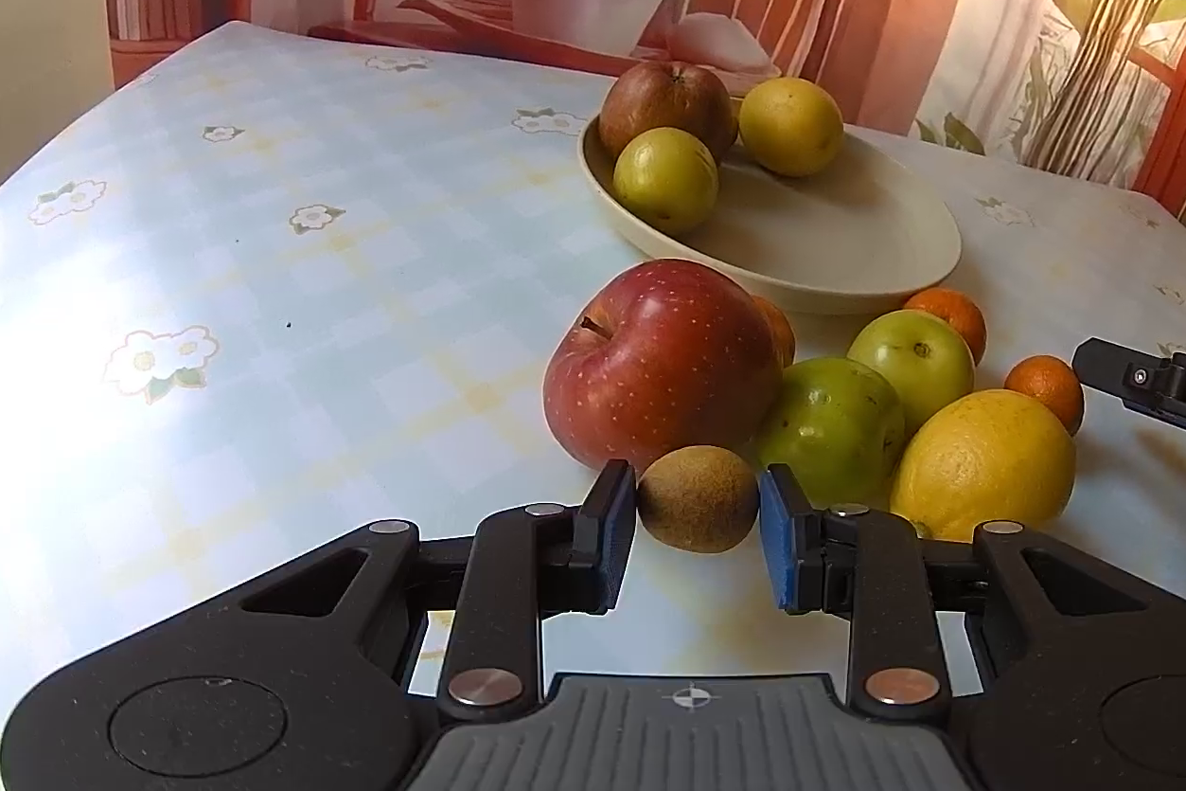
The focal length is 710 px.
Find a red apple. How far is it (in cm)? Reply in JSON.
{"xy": [667, 359], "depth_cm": 18.1}
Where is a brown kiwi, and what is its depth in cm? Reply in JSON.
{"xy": [699, 496], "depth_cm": 14.2}
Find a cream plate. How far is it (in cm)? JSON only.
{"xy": [846, 240], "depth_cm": 35.4}
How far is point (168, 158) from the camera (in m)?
0.29
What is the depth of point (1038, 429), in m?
0.19
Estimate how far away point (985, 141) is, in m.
0.66
